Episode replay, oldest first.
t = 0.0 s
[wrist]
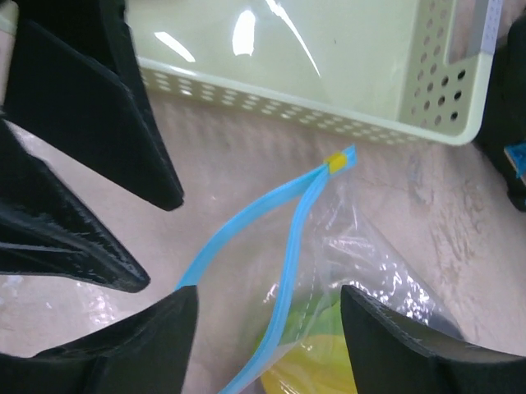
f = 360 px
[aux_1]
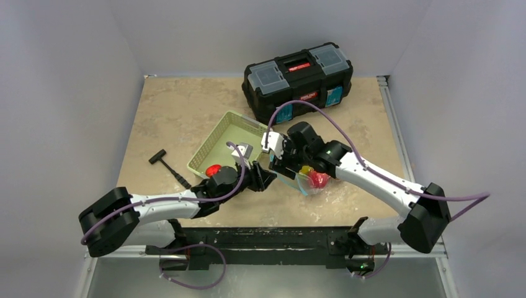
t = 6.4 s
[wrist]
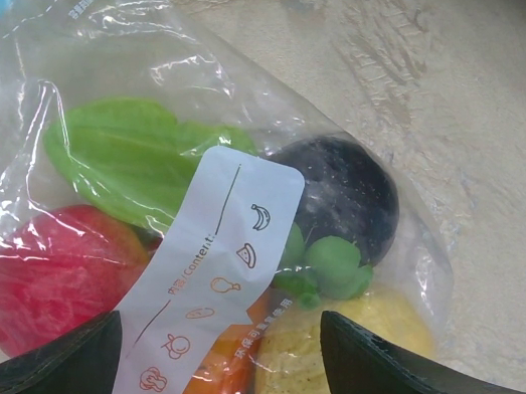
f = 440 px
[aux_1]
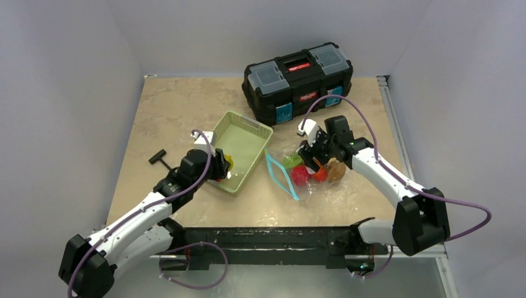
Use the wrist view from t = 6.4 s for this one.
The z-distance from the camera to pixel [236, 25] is 239 mm.
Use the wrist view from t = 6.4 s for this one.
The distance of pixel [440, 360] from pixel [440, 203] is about 92 mm.
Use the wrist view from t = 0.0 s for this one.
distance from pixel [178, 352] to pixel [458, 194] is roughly 320 mm
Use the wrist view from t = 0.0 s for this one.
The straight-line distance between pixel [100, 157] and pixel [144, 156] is 20 mm.
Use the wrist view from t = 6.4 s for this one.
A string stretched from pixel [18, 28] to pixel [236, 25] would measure 115 mm.
